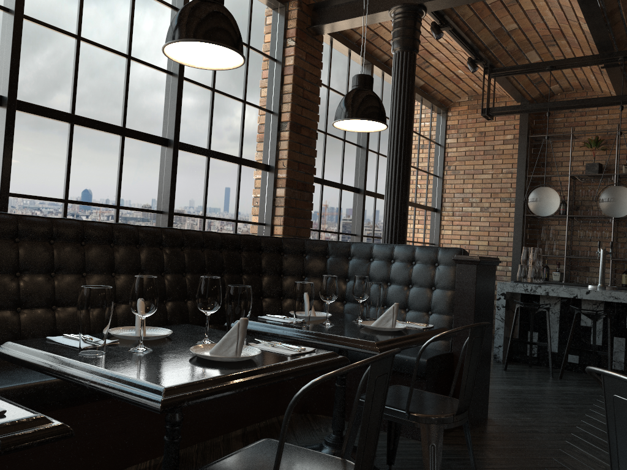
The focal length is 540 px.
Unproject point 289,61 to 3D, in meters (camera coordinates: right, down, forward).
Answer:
(-0.23, -1.65, 5.15)

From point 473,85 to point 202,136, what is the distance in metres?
4.99

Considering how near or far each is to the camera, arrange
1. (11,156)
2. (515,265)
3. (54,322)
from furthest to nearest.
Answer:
1. (515,265)
2. (11,156)
3. (54,322)

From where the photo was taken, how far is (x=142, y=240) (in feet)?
11.0

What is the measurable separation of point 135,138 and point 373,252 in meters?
1.95

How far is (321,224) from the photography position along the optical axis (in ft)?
19.6

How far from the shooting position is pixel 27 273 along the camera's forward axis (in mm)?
2738

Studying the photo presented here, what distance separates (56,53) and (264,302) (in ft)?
7.16

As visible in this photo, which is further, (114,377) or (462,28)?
(462,28)

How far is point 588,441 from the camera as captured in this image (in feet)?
11.5

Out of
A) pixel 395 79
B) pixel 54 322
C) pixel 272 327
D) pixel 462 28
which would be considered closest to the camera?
pixel 272 327

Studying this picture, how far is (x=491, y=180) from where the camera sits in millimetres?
8151

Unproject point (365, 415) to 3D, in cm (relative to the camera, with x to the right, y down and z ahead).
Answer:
(14, 48, 145)

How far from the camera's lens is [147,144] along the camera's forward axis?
4.04 m

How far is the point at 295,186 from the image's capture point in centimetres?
521

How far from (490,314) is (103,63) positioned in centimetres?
322

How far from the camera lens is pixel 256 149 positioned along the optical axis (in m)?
5.03

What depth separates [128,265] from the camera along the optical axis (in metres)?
3.22

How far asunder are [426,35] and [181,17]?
505cm

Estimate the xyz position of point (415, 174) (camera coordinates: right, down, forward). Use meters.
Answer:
(1.49, -0.89, 7.91)

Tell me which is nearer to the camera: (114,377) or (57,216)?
(114,377)

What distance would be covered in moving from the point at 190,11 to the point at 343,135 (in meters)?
4.54

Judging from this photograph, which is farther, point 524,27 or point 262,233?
point 524,27
